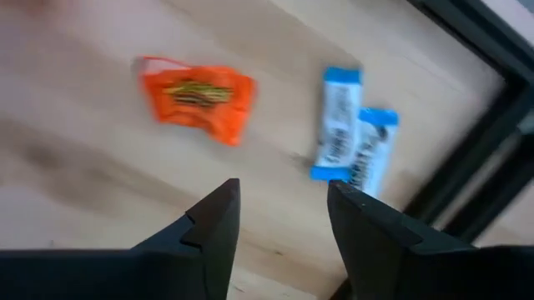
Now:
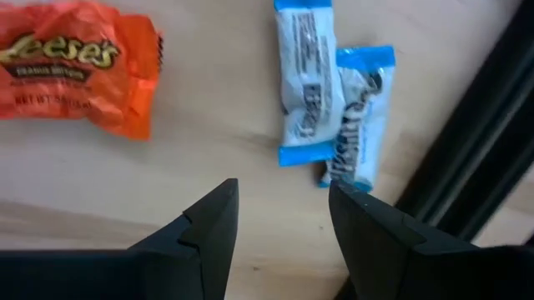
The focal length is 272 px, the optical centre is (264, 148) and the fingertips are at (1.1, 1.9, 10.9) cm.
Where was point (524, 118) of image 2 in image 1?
[499, 174]
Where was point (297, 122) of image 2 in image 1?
[327, 152]
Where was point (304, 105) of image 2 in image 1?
[333, 141]
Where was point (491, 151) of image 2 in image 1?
[472, 196]
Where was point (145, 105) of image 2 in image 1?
[238, 126]
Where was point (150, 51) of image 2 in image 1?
[248, 96]
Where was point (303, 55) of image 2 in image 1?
[337, 111]
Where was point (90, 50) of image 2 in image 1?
[218, 92]
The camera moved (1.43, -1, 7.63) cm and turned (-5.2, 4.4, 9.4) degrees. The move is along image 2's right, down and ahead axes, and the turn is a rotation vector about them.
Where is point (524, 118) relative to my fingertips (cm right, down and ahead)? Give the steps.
Same point in image 1: (499, 174)
Lens distortion: small
With the camera's turn undone = (499, 174) rotated by (5.2, -4.4, -9.4) degrees = (464, 114)
Disparity in x = 464 − 524 = -60 px
Pixels from centre = 464 − 264 = 200 px
Depth = (focal length × move right − pixels from centre × move ahead) ÷ disparity = (272 × 1.43 − 200 × 7.63) ÷ (-60) = (388.96 − 1526) ÷ (-60) = -1137.04 ÷ (-60) = 19.0 cm
Right of the camera ≈ 18.4 cm
Down from the camera ≈ -2.1 cm
From the fingertips = (right, down, depth) − fingertips = (18.4, -2.1, 19.0) − (1.1, 1.9, 10.9) = (17.3, -4.0, 8.1) cm
Between the fingers? no
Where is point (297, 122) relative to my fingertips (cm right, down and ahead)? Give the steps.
Same point in image 1: (327, 152)
Lens distortion: small
With the camera's turn undone = (327, 152) rotated by (5.2, -4.4, -9.4) degrees = (303, 119)
Disparity in x = 303 − 297 = 6 px, too small to triangulate
Estimated depth ≈ 13.9 cm
Right of the camera = (x − centre x) × depth ÷ focal length = (297 − 264) × 13.9 ÷ 272 = 1.7 cm
Down from the camera = (y − centre y) × depth ÷ focal length = (122 − 148) × 13.9 ÷ 272 = -1.3 cm
From the fingertips = (right, down, depth) − fingertips = (1.7, -1.3, 13.9) − (1.1, 1.9, 10.9) = (0.6, -3.2, 3.0) cm
Between the fingers? no
